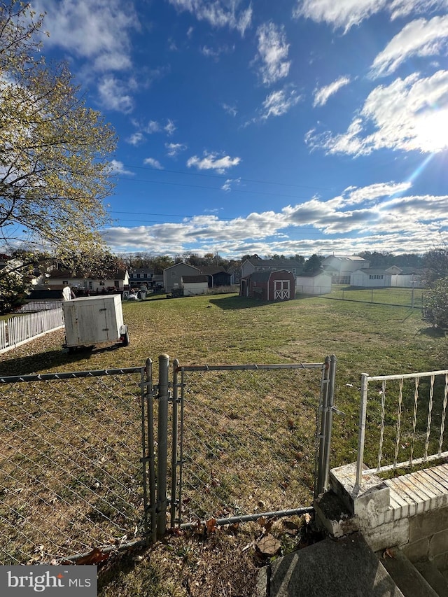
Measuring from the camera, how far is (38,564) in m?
2.10

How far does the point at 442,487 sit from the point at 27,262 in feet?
31.4

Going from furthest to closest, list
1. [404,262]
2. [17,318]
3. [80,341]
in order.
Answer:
[404,262] → [17,318] → [80,341]

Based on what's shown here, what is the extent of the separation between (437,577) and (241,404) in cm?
317

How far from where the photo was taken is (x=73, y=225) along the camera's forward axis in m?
7.31

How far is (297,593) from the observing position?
179 cm

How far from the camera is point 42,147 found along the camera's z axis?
240 inches

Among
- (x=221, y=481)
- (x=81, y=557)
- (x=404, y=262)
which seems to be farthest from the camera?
(x=404, y=262)

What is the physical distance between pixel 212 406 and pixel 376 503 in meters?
3.19

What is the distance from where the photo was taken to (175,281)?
5422 cm

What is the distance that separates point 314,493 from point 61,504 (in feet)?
8.94

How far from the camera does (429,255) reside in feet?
57.7

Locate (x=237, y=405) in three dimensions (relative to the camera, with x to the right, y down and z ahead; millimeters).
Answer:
(266, 2088, 4977)

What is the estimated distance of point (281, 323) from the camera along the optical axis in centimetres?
1422

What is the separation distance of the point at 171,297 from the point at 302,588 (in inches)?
1518

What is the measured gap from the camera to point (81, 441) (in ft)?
13.0

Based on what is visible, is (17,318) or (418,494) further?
(17,318)

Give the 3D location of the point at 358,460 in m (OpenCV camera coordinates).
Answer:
(1.16, 1.39, 2.19)

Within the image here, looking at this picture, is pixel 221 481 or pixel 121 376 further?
pixel 121 376

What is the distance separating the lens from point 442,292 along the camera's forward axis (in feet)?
29.7

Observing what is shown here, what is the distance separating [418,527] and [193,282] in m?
41.8

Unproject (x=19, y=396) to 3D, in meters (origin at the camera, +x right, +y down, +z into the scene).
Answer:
(-4.48, 2.14, 5.58)

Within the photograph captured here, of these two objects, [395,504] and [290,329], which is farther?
[290,329]
